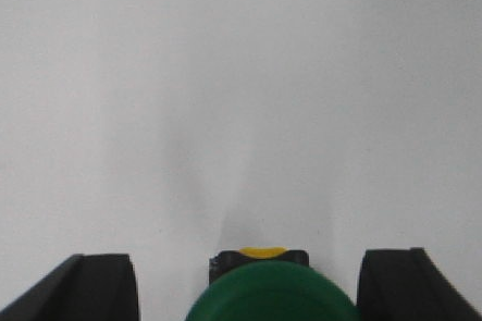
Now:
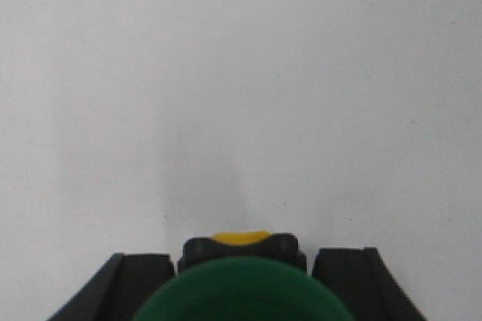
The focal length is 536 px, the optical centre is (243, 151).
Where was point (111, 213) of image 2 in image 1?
[117, 232]
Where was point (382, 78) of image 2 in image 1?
[347, 116]
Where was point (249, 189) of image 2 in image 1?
[236, 211]
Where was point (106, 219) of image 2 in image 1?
[112, 237]
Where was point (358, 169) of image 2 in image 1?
[328, 193]
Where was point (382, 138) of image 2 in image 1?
[348, 167]
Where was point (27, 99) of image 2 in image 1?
[47, 135]
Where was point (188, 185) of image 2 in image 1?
[183, 207]
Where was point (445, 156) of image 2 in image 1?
[402, 181]
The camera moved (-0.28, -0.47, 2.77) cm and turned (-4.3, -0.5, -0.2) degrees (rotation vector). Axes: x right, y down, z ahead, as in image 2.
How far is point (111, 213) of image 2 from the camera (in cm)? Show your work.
Same point in image 1: (117, 232)
Lens distortion: small
With the camera's turn undone = (117, 232) rotated by (4.3, 0.5, 0.2) degrees = (123, 191)
Shift in y = 191 - 213 = -22 px
Pixels from centre = 191 - 151 = 40 px
Depth = (focal length × move down - pixels from centre × move ahead) / shift = (536 × (-0.47) - 40 × 2.77) / (-22) = (-251.92 - 110.8) / (-22) = -362.72 / (-22) = 16.5 cm
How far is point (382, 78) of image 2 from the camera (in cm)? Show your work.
Same point in image 1: (347, 116)
Lens distortion: small
With the camera's turn undone = (347, 116) rotated by (4.3, 0.5, 0.2) degrees = (353, 76)
Shift in x = 353 - 382 = -29 px
Pixels from centre = 353 - 243 = 110 px
Depth = (focal length × move right - pixels from centre × move ahead) / shift = (536 × (-0.28) - 110 × 2.77) / (-29) = (-150.08 - 304.7) / (-29) = -454.78 / (-29) = 15.7 cm
